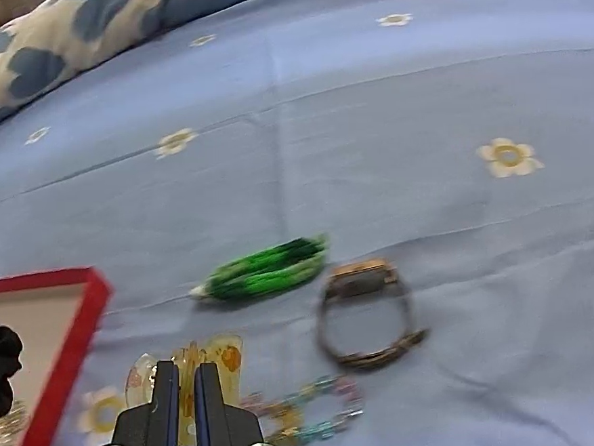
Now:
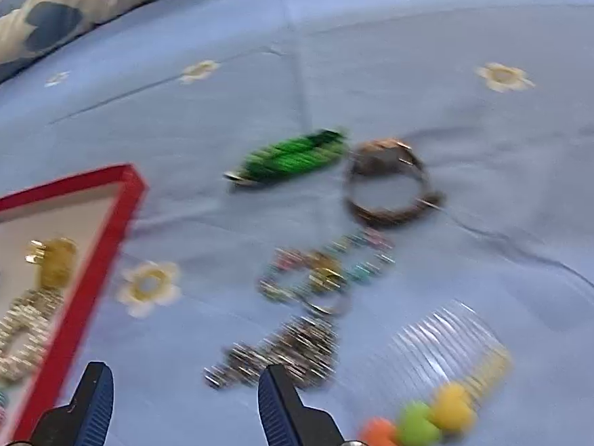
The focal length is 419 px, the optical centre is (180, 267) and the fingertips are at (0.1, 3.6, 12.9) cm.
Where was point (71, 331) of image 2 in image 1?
out of view
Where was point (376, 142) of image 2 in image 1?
[356, 262]
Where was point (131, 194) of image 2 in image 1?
[94, 303]
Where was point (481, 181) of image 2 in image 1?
[472, 308]
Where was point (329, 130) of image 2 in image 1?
[306, 237]
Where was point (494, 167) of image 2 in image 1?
[488, 286]
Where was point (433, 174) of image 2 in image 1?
[419, 300]
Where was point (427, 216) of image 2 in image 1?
[405, 357]
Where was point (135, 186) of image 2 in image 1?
[98, 293]
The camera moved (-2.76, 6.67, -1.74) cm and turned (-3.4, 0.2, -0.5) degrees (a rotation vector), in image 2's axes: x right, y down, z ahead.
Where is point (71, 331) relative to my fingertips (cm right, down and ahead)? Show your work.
Same point in image 1: out of view, so can't triangulate
Depth by eye ≈ 25.7 cm
Right of the camera ≈ -6.9 cm
Down from the camera ≈ 4.0 cm
Offset = (right, down, depth) - fingertips = (-6.9, 4.0, 25.7) - (0.1, 3.6, 12.9) = (-7.0, 0.4, 12.8) cm
Between the fingers? no
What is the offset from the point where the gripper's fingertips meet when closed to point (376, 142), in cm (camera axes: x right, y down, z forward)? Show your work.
Same point in image 1: (356, 262)
Lens distortion: too large to triangulate
Depth by eye ≈ 24.4 cm
Right of the camera ≈ 12.8 cm
Down from the camera ≈ -8.2 cm
Offset = (right, down, depth) - fingertips = (12.8, -8.2, 24.4) - (0.1, 3.6, 12.9) = (12.7, -11.8, 11.5) cm
Between the fingers? no
